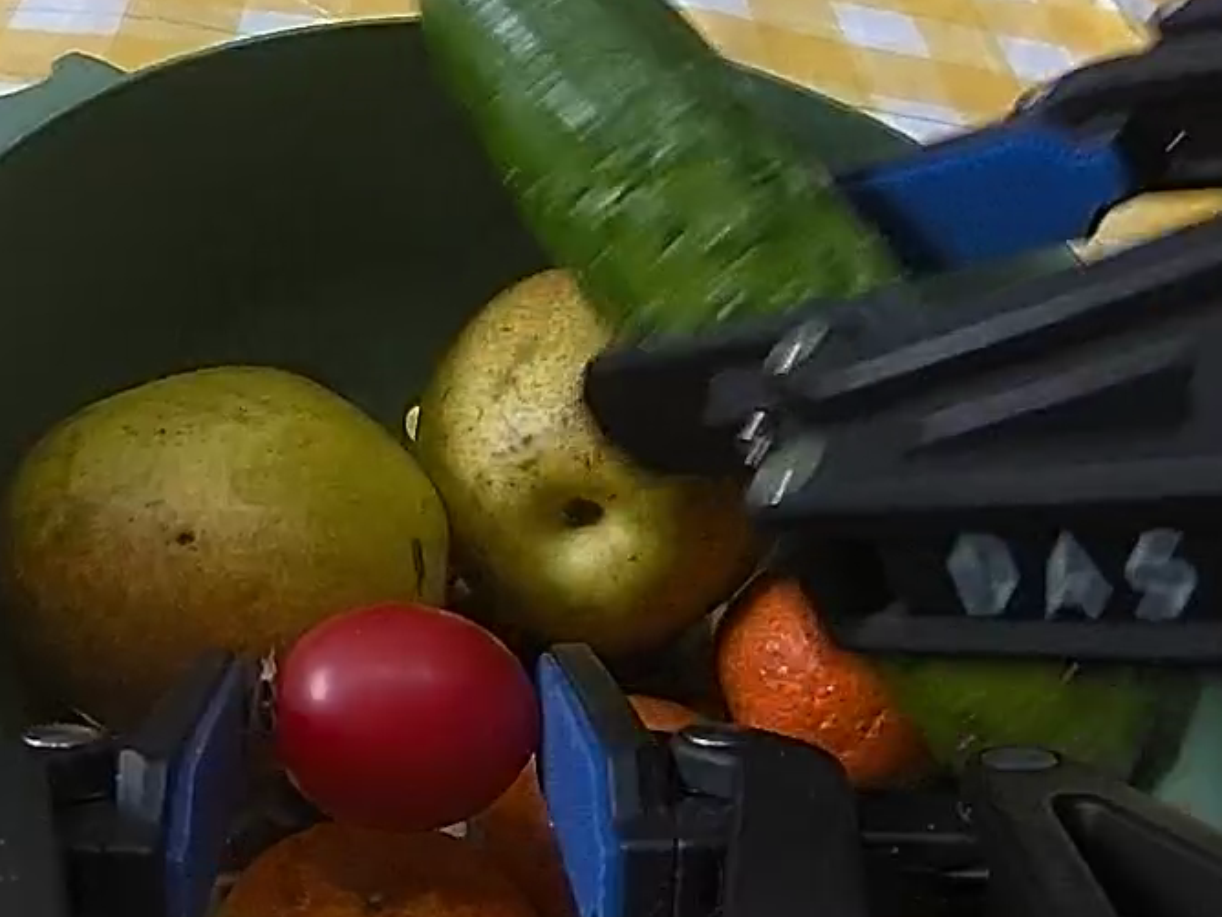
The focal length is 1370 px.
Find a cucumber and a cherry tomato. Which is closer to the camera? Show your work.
Cucumber: at (630, 143), depth ≈ 17.6 cm
Cherry tomato: at (405, 714), depth ≈ 14.9 cm
Depths: 14.9 < 17.6
Closer to the camera: cherry tomato
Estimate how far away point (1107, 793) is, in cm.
9.0
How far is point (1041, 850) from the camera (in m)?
0.082
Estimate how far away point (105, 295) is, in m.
0.211
